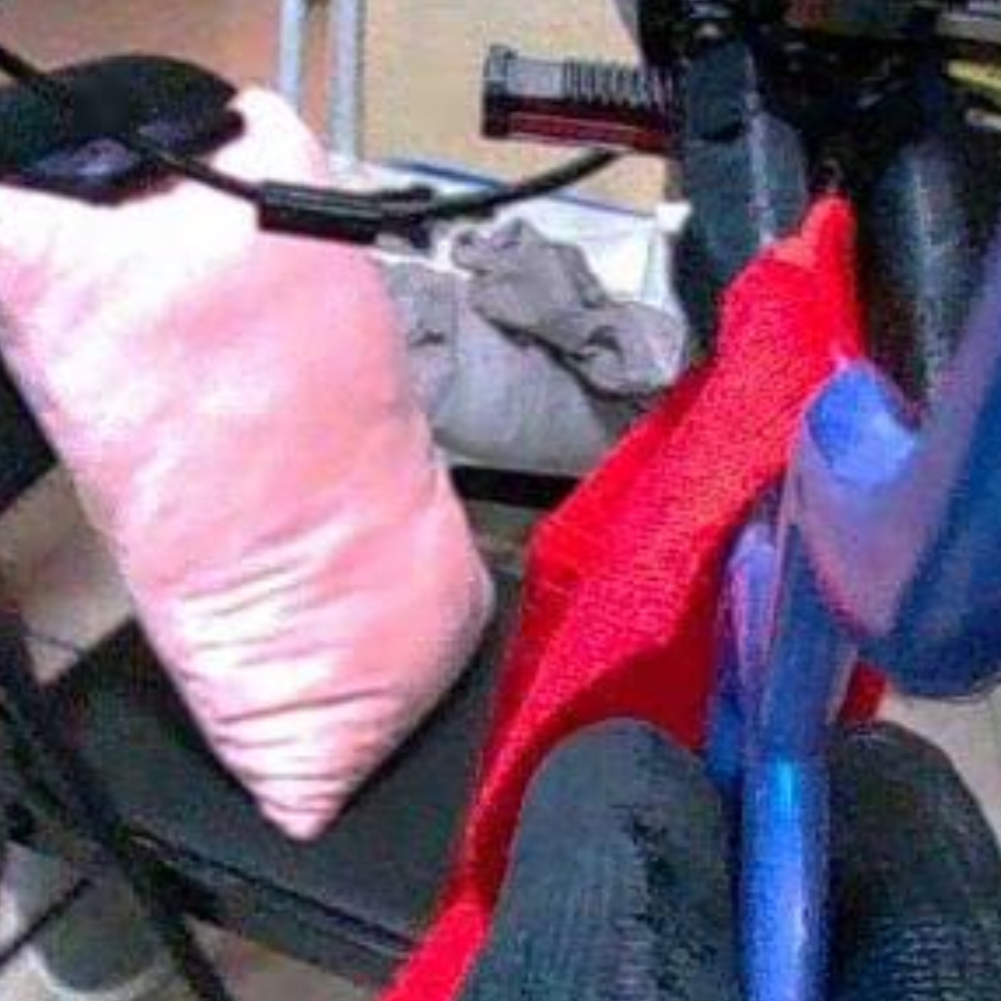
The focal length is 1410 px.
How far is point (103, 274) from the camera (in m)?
0.706
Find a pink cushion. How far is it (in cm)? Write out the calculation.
Pixel: (208, 369)
Edge pixels: (130, 201), (406, 732)
Apparent size = √((406 − 130)² + (732 − 201)²) = 598 px
Real size ≈ 32.8 cm
Depth = focal length × real size / apparent size = 1410 × 32.8 / 598 = 77.3 cm
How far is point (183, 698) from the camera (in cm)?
89.5
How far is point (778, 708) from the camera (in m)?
0.074
